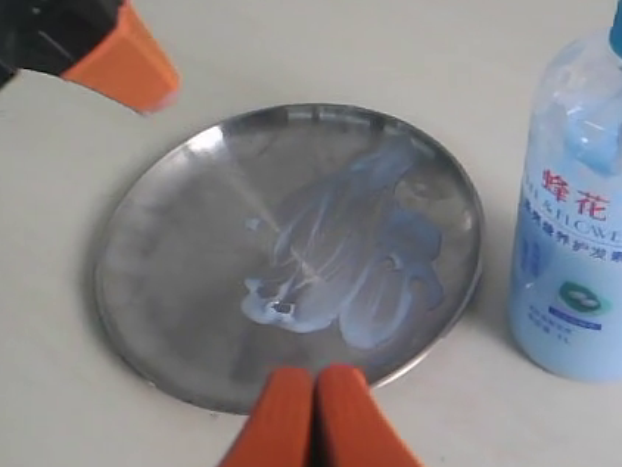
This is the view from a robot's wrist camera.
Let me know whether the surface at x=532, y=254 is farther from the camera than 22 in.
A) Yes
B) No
B)
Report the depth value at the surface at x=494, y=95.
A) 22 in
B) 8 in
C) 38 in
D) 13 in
A)
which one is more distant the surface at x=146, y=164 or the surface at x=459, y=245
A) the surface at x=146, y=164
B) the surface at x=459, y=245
A)
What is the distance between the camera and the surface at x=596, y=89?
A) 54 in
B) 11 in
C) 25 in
B)
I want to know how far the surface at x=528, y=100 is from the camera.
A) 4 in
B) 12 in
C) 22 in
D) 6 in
C)
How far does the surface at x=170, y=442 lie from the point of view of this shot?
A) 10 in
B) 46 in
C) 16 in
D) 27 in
C)
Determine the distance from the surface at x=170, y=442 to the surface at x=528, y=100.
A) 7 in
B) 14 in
B)
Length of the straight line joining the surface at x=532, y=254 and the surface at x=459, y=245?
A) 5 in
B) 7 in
A)
